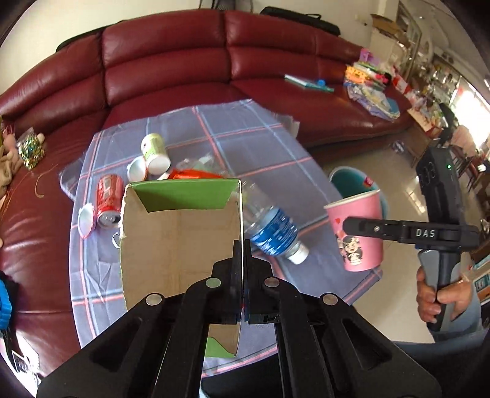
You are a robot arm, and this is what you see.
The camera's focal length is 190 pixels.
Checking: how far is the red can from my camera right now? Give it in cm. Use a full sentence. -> Relative to the camera, the red can sits at a depth of 29.0 cm.
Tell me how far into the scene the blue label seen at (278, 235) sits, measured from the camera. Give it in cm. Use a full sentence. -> The distance from the camera to the blue label seen at (278, 235) is 25.1 cm.
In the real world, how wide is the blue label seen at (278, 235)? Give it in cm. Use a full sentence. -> The blue label seen at (278, 235) has a width of 6.0 cm.
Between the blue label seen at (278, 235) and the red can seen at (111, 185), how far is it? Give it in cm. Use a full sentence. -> Taking depth into account, the red can seen at (111, 185) and the blue label seen at (278, 235) are 30.1 cm apart.
